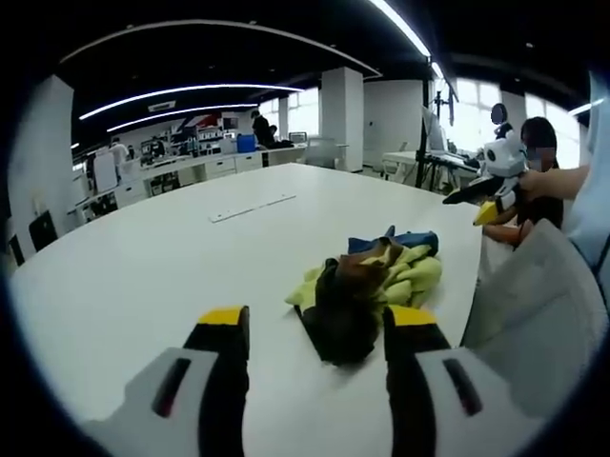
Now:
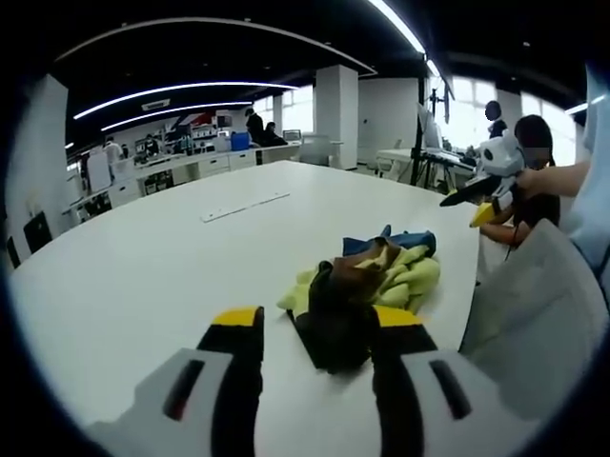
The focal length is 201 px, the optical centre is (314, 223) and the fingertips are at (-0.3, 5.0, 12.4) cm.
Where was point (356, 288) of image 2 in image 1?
[360, 285]
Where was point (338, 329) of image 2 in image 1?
[343, 324]
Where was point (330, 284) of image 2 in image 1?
[336, 280]
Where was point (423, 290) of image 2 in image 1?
[425, 288]
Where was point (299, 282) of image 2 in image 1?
[306, 280]
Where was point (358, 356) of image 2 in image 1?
[363, 350]
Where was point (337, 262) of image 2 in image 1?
[343, 259]
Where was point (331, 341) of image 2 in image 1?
[336, 335]
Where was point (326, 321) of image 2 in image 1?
[331, 316]
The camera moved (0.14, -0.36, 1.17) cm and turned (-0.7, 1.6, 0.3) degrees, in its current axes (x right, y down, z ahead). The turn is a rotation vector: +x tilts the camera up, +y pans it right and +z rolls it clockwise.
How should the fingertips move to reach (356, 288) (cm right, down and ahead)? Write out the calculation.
Same point in image 1: (360, 285)
Lens distortion: small
With the camera's turn undone = (360, 285) rotated by (0.7, -1.6, -0.3) degrees = (354, 282)
Disparity in y = 282 − 288 = -6 px, too small to triangulate
Depth by eye ≈ 18.8 cm
Right of the camera ≈ 4.1 cm
Down from the camera ≈ 6.5 cm
From the fingertips = (right, down, depth) − fingertips = (4.1, 6.5, 18.8) − (-0.3, 5.0, 12.4) = (4.4, 1.5, 6.4) cm
Would the fingertips close on that exact spot? no
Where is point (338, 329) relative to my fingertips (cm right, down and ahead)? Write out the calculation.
Same point in image 1: (343, 324)
Lens distortion: too large to triangulate
Depth by eye ≈ 16.6 cm
Right of the camera ≈ 2.3 cm
Down from the camera ≈ 9.8 cm
From the fingertips = (right, down, depth) − fingertips = (2.3, 9.8, 16.6) − (-0.3, 5.0, 12.4) = (2.6, 4.8, 4.2) cm
Would the fingertips close on that exact spot? no
